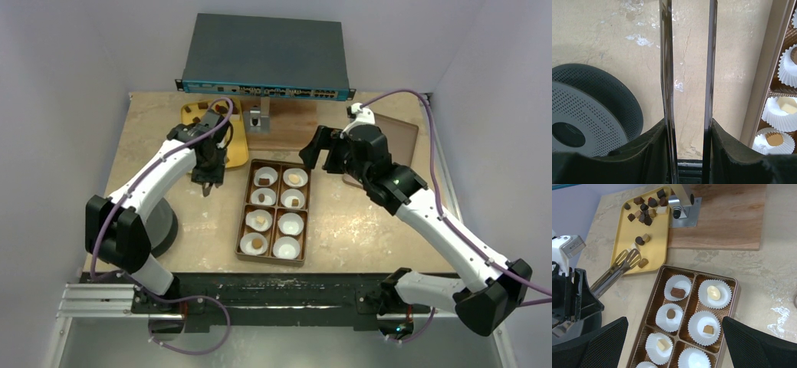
Input: Side offset from my fingertips to the grey perforated spool seen at [568, 115]?
[A] 184mm to the left
[B] 184mm to the right
Output: [A] 184mm to the left
Input: How far does the arm still need to advance before the fingertips are even with the grey perforated spool seen at [568, 115]?
[A] 55mm
[B] 25mm
Output: [A] 55mm
